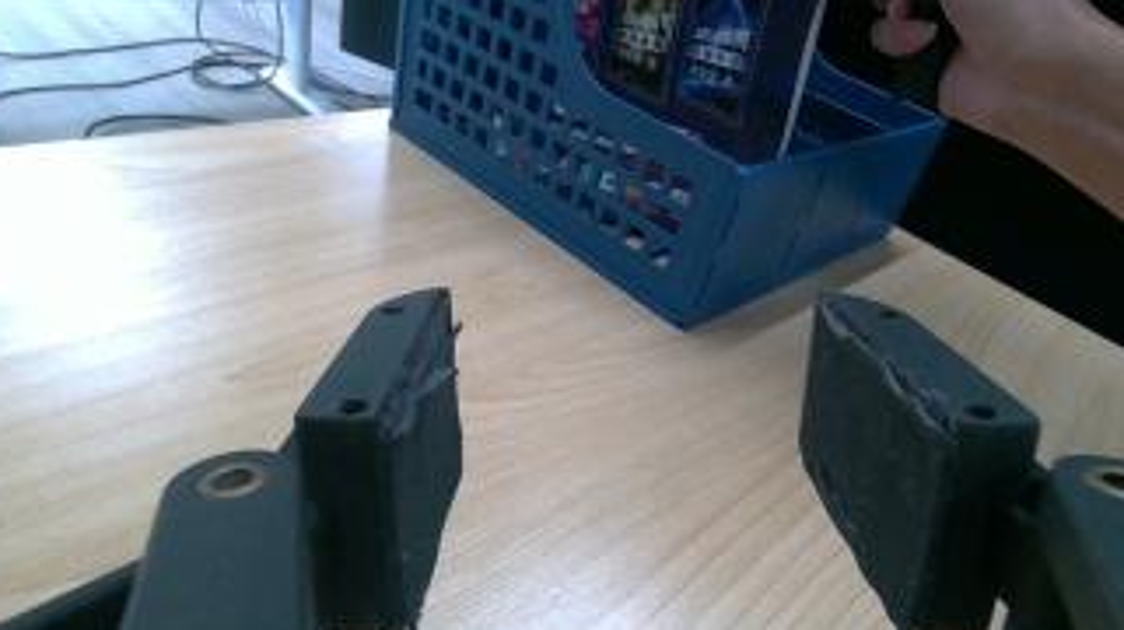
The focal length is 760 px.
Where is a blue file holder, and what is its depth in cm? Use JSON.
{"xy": [702, 229], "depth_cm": 35.9}
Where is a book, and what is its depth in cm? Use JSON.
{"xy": [695, 8], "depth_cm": 38.6}
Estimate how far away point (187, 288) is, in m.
0.321
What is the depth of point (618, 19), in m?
0.398
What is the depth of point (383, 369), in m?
0.084
